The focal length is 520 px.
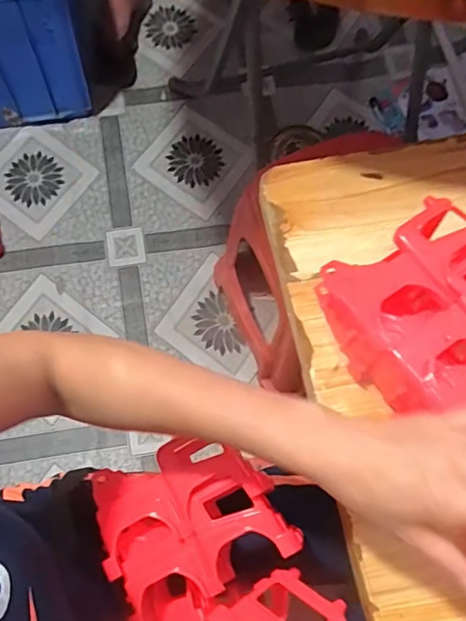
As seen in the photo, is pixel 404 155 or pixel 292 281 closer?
pixel 292 281

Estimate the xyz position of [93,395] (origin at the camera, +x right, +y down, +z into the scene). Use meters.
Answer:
(-0.098, 0.062, 0.352)

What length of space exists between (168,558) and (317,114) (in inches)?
46.33

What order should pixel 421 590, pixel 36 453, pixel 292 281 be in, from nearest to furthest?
1. pixel 421 590
2. pixel 292 281
3. pixel 36 453

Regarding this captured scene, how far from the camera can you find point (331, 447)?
325 millimetres

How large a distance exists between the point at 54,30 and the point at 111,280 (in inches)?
19.34

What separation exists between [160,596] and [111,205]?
3.039ft

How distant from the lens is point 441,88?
53.41 inches

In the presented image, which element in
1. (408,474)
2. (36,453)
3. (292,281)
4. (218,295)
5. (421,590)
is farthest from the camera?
(218,295)

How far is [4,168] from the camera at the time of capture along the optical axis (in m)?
1.188

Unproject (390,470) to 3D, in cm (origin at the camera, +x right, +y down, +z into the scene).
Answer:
(9.7, 10.1, 31.2)

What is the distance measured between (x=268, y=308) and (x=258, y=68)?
521 millimetres

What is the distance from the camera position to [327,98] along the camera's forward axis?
133.0 cm

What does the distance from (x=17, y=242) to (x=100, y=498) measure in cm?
87.2

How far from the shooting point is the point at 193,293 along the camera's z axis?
109.0 cm

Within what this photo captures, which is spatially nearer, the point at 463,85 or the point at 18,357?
the point at 18,357

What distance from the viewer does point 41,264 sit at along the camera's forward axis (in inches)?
44.09

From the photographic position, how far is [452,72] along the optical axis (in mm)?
1391

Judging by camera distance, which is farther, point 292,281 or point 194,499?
point 292,281

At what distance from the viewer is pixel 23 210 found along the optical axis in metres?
1.177

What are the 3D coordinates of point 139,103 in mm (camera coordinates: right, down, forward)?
(-229, -482, 1311)

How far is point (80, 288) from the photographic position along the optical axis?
1.096 meters

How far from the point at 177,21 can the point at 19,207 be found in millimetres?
684
